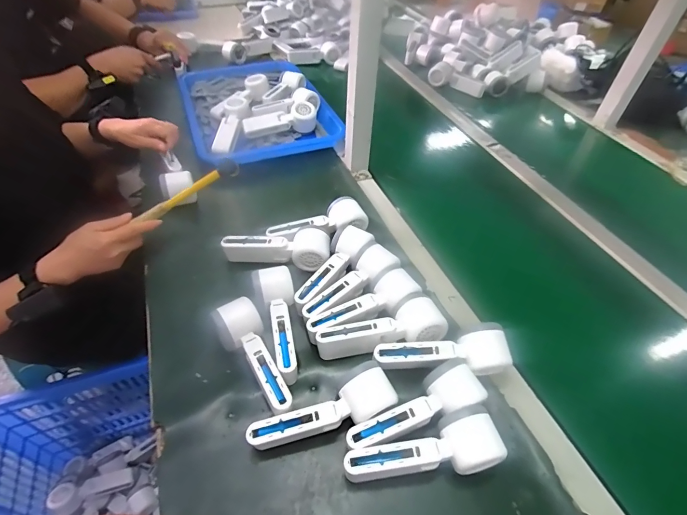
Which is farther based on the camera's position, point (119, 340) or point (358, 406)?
point (119, 340)

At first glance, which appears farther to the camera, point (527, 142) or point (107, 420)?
point (527, 142)

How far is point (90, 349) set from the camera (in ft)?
2.804

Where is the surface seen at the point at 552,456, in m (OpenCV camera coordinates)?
(0.235, 0.224, 0.424)

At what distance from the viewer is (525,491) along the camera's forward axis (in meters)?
0.393

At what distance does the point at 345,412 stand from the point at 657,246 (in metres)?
0.890

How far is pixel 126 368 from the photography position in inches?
32.08

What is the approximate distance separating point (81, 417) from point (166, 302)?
1.902 ft

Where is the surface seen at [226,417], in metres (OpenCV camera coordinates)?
(-0.138, 0.189, 0.445)

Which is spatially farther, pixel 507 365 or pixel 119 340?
pixel 119 340

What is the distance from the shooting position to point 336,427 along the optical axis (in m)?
0.437

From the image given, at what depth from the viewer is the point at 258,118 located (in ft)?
2.728

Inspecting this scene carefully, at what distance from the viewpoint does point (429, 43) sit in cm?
121.1

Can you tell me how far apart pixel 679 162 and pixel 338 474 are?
100.8cm

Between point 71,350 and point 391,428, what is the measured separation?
77.0cm

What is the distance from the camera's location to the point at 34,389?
30.64 inches

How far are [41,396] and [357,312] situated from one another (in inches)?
28.28

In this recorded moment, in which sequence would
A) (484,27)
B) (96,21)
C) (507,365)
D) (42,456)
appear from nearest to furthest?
(507,365)
(42,456)
(96,21)
(484,27)

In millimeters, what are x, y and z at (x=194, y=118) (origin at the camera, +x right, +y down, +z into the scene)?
(-343, -321, 870)

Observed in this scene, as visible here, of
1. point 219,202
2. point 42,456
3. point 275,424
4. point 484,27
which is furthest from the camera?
point 484,27

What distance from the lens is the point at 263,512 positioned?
386 mm

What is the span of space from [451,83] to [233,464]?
3.486 feet

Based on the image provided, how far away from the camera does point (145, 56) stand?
913mm
